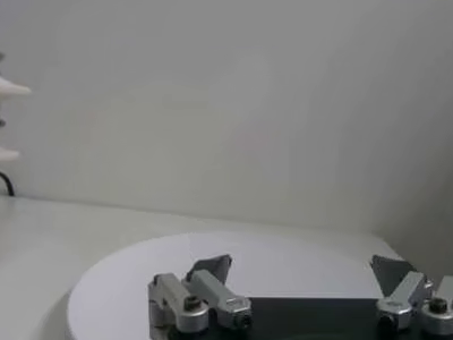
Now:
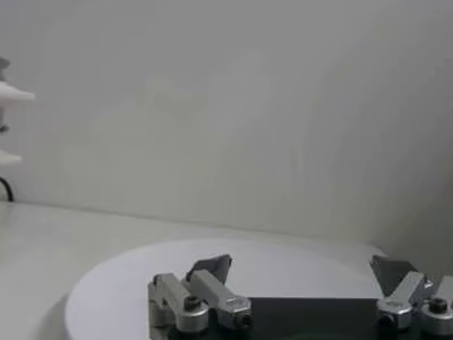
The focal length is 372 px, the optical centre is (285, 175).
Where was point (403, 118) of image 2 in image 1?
[407, 108]
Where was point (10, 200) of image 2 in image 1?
[11, 194]
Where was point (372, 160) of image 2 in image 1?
[375, 151]
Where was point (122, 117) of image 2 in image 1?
[122, 110]
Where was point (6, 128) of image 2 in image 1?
[2, 123]
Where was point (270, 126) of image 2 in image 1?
[271, 117]
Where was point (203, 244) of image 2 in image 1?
[205, 237]
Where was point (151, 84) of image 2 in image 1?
[150, 76]
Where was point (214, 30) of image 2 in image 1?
[213, 19]
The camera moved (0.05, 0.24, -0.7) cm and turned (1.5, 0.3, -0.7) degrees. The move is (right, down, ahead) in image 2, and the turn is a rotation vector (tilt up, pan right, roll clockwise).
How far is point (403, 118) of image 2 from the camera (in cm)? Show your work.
In image 1: (407, 108)
Lens distortion: small
Without the rotation = (407, 108) rotated by (-1.5, -0.3, 0.7) degrees = (405, 120)
Shift in x = 405 - 403 = 2 px, too small to triangulate
Depth by eye ~ 67.1 cm
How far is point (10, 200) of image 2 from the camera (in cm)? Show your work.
In image 1: (11, 194)
Lens distortion: small
Without the rotation = (11, 194) rotated by (-1.5, -0.3, 0.7) degrees = (7, 200)
Shift in x = 7 - 10 = -3 px, too small to triangulate
Depth by eye ~ 61.8 cm
